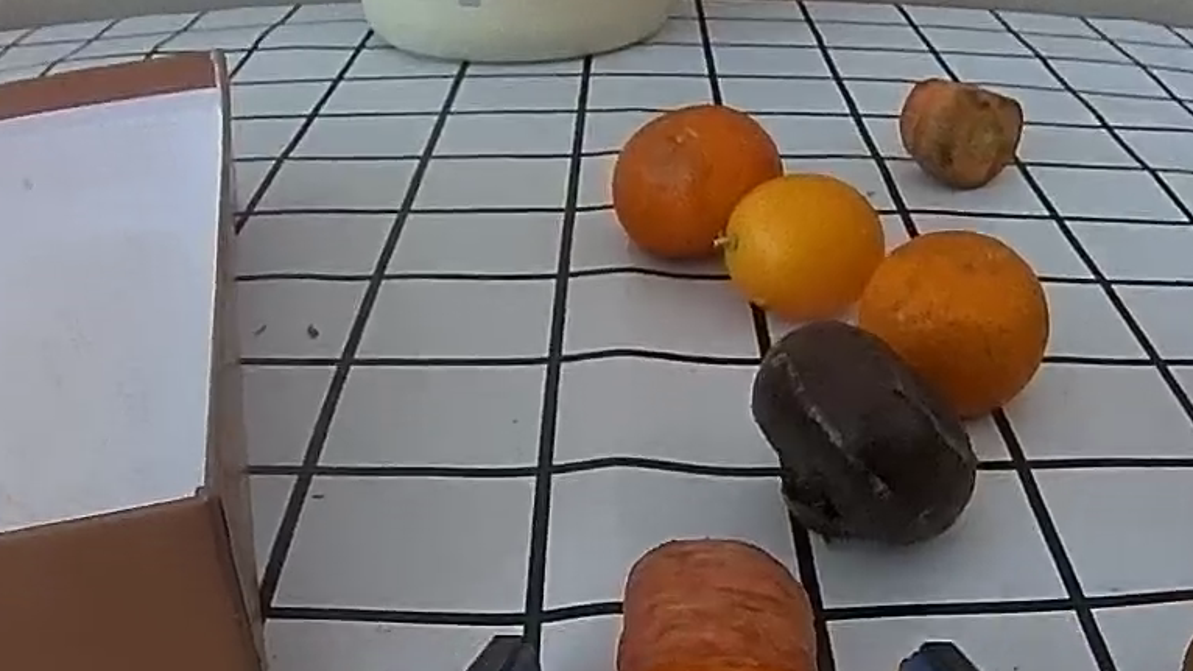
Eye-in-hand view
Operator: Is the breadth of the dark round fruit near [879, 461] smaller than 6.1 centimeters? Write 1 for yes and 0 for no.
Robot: 1
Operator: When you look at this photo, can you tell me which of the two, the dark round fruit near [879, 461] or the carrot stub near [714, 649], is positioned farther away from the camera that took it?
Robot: dark round fruit
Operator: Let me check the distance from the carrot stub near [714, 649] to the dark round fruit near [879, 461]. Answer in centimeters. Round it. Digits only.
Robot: 5
